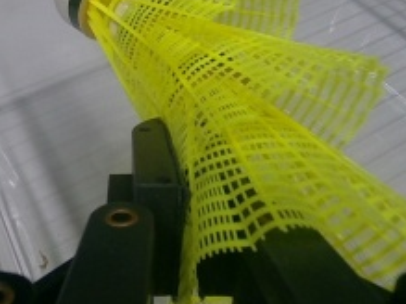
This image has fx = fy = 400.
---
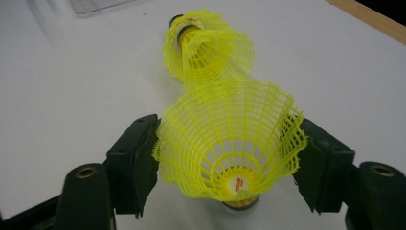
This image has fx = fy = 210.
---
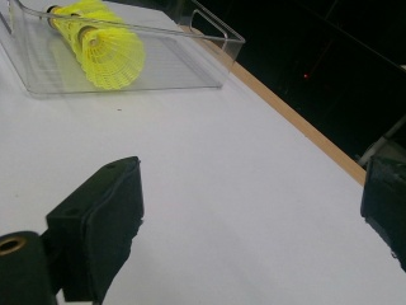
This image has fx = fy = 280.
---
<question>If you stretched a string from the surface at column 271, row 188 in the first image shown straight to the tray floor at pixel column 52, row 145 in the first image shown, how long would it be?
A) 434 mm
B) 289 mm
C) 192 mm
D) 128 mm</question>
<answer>D) 128 mm</answer>
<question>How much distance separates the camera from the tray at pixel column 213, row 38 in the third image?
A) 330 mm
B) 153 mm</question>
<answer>A) 330 mm</answer>
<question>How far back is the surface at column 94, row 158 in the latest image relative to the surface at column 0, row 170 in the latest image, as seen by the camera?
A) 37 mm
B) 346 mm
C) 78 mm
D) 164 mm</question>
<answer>A) 37 mm</answer>
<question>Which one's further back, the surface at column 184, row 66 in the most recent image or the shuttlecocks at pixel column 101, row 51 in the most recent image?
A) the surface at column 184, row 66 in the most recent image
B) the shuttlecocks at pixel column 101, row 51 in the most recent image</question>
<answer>A) the surface at column 184, row 66 in the most recent image</answer>
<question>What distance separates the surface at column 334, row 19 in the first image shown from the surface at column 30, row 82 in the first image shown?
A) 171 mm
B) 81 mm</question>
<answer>A) 171 mm</answer>
